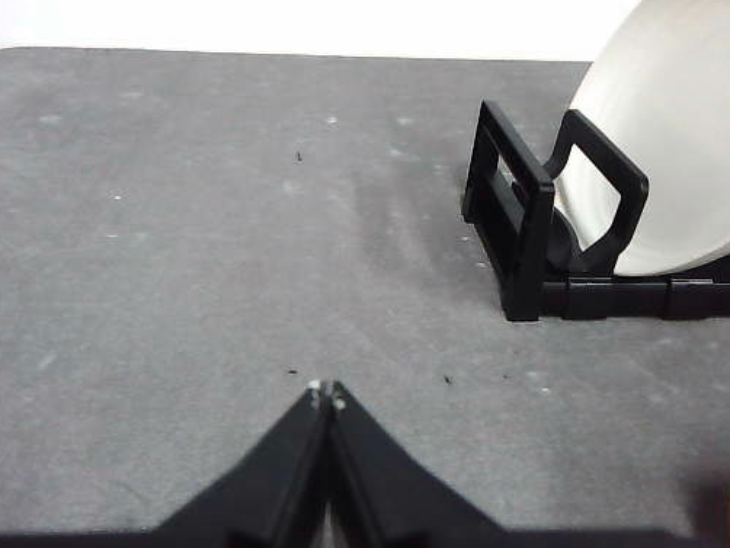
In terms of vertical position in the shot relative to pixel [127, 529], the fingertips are further up.
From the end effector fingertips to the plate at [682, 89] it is 0.36 meters.
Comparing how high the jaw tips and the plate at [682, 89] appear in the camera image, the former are lower.
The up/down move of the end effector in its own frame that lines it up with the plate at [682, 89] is 0.04 meters up.
